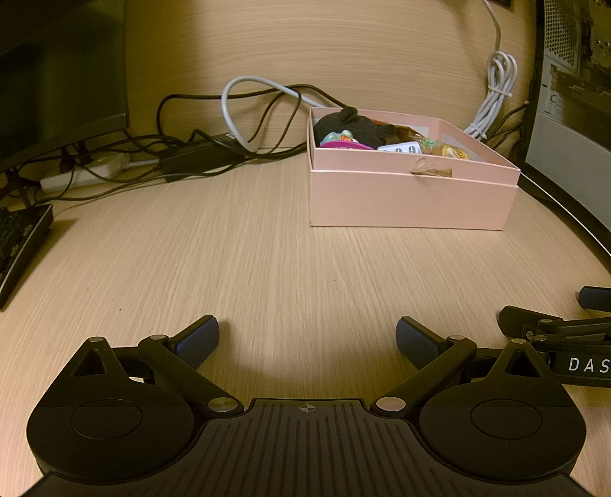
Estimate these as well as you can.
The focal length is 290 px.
Range to the spot at <113, 70>?
A) 10.1 cm
B) 37.3 cm
C) 19.4 cm
C
Which one is less deep in the scene, the spot at <268, 244> or the spot at <337, 341>?
A) the spot at <337, 341>
B) the spot at <268, 244>
A
At what distance from the camera does the spot at <294, 484> appear?
A) 2.0 cm
B) 7.7 cm
C) 15.2 cm
D) 3.9 cm
D
Is the spot at <229, 119> nearer the camera than the spot at <459, 300> is?
A) No
B) Yes
A
